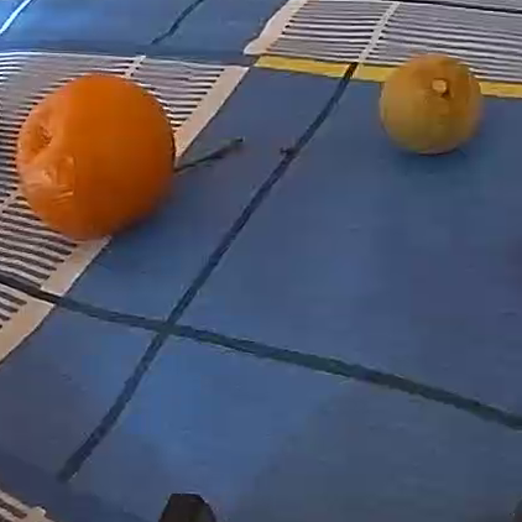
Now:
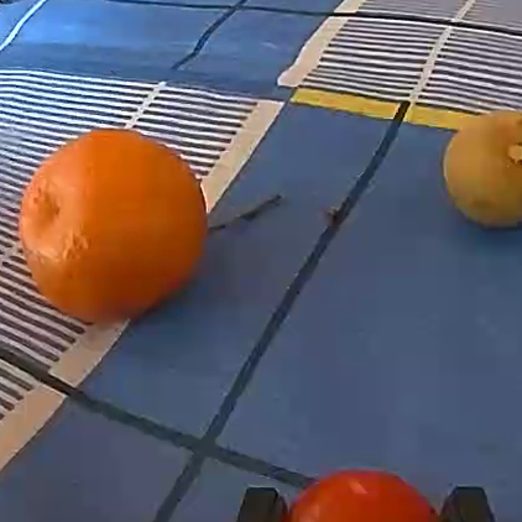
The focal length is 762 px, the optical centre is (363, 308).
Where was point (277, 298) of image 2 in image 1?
[236, 216]
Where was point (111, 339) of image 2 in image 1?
[93, 254]
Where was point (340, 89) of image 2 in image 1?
[298, 55]
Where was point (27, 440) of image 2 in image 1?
[20, 341]
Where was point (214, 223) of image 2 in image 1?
[184, 162]
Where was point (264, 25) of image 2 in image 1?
[232, 7]
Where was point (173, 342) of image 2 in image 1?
[146, 253]
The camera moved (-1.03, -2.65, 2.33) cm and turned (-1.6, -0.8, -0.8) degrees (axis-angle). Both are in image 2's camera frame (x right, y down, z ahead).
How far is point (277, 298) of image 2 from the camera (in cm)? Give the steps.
Same point in image 1: (236, 216)
Lens distortion: small
Corrected for the turn = (236, 216) rotated by (1.6, 0.8, 0.8) degrees = (248, 193)
Shift in y = 193 - 298 = -105 px
Pixels from centre = 193 - 308 = -115 px
Depth = (focal length * move down - pixels from centre * move ahead) / shift = (762 * (-2.65) - (-115) * 2.33) / (-105) = (-2019.3 - (-267.95)) / (-105) = -1751.35 / (-105) = 16.7 cm
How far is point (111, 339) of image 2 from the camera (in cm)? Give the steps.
Same point in image 1: (93, 254)
Lens distortion: too large to triangulate
Depth ≈ 16.0 cm
